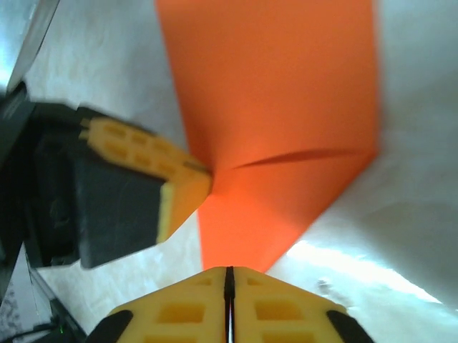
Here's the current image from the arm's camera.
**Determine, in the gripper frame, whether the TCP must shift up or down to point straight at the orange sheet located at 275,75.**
up

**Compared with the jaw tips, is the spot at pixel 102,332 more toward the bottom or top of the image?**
bottom

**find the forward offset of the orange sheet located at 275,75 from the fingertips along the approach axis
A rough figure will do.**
about 0.05 m

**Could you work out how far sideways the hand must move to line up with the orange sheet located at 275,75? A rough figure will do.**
right by 0.02 m

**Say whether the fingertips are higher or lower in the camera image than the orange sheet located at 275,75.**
lower

